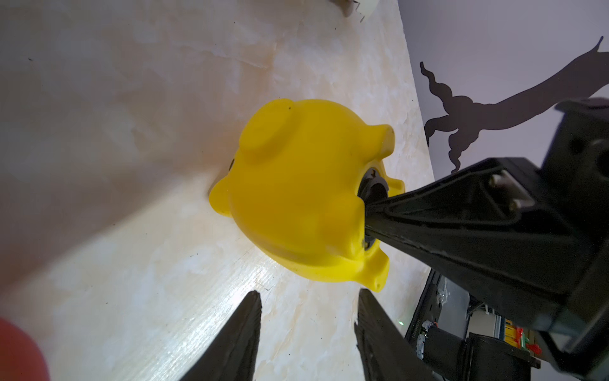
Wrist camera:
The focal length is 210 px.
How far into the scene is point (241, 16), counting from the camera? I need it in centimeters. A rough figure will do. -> 17 cm
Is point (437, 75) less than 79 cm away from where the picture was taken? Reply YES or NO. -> YES
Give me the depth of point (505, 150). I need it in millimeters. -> 445 mm
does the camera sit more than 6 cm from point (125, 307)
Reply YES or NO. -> YES
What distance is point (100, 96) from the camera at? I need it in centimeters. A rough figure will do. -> 12 cm
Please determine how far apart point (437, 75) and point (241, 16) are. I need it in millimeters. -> 445 mm
